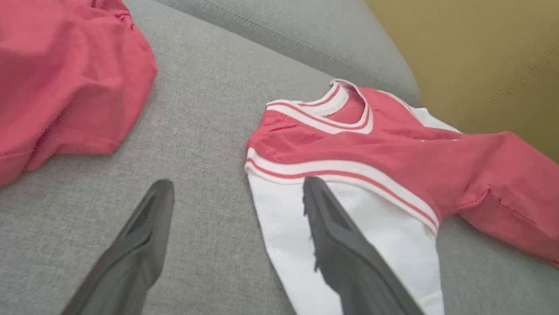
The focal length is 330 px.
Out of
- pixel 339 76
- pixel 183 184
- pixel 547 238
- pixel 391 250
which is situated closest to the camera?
pixel 183 184

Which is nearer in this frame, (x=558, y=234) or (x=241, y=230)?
(x=241, y=230)

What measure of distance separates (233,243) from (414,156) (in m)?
0.152

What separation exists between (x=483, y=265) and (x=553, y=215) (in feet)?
0.298

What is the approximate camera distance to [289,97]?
0.306 meters

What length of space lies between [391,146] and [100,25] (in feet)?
0.674

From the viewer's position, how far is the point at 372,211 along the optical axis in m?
0.211

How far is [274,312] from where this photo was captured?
161 millimetres

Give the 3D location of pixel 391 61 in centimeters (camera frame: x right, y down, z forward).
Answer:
(22.1, -19.2, 68.6)

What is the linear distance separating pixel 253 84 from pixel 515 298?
268mm

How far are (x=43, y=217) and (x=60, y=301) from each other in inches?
1.50

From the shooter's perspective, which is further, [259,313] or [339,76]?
[339,76]

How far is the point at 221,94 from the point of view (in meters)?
0.256

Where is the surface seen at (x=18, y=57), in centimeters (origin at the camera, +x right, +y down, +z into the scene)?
(-11.2, -4.3, 12.6)

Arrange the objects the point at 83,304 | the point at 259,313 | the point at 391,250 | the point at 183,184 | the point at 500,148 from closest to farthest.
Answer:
the point at 83,304, the point at 259,313, the point at 183,184, the point at 391,250, the point at 500,148

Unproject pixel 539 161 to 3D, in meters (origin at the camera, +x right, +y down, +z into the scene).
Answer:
(0.245, 0.004, 0.336)

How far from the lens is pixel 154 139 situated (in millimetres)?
191

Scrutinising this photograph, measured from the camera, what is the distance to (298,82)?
0.342 meters

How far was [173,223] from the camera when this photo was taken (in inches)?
6.38

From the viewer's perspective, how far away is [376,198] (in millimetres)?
213

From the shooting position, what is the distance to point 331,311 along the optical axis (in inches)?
6.26

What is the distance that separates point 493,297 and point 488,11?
0.640 metres
